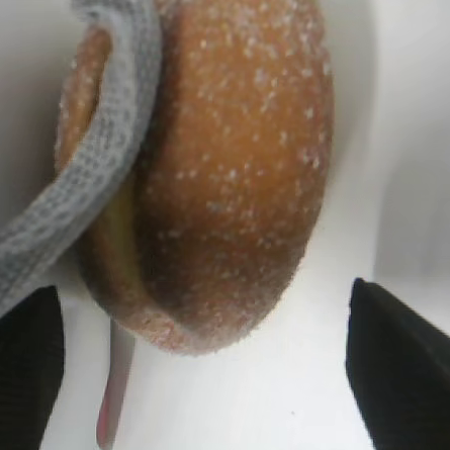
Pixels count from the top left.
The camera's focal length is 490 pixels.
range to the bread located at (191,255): 0.103 metres
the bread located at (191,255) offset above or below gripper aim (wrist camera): up by 0.023 metres
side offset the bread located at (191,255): left by 0.003 metres
